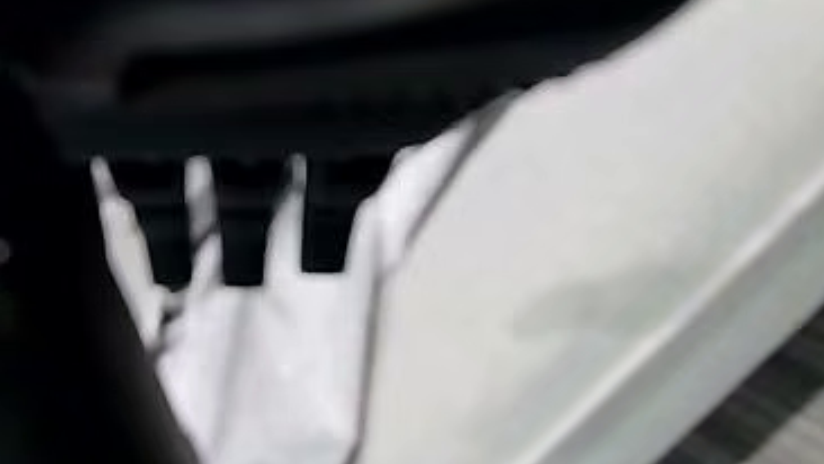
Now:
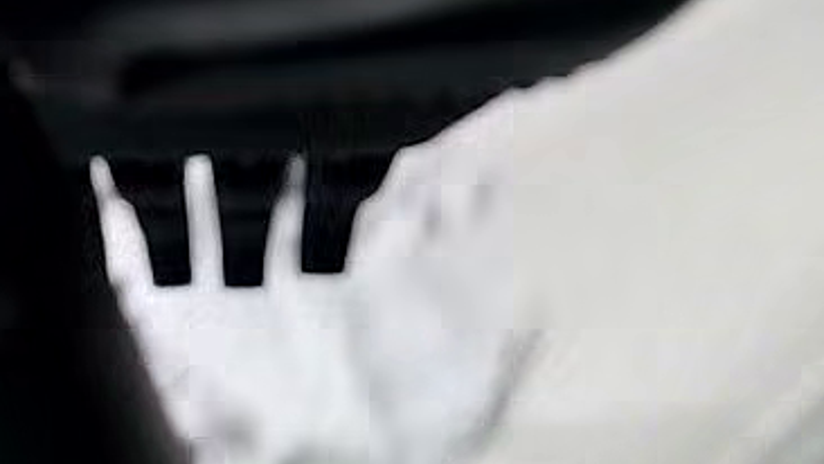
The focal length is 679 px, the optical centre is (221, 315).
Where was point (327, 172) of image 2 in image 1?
on the gripper
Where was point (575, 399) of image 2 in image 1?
[803, 101]
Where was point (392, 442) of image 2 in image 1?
[600, 181]
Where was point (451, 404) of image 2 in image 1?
[662, 130]
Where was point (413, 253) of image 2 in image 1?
out of view
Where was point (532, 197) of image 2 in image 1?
out of view
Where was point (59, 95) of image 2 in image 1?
on the gripper
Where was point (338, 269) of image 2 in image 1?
on the gripper
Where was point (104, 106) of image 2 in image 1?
on the gripper
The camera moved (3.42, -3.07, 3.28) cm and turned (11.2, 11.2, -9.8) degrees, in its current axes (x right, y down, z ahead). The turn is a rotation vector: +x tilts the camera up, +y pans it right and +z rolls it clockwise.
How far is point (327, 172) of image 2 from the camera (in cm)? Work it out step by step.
Match in image 1: it moves with the camera, so can't triangulate
Depth ≈ 10.3 cm
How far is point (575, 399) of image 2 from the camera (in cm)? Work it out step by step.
Match in image 1: (803, 101)
Lens distortion: small
Corrected for the turn = (803, 101) rotated by (-11.2, -11.2, 9.8) degrees = (605, 333)
Shift in y = 333 − 399 = -66 px
Pixels from centre = 333 − 315 = 18 px
Depth = (focal length × move down − pixels from centre × move ahead) ÷ shift = (679 × (-3.07) − 18 × 3.28) ÷ (-66) = (-2084.53 − 59.04) ÷ (-66) = -2143.57 ÷ (-66) = 32.5 cm
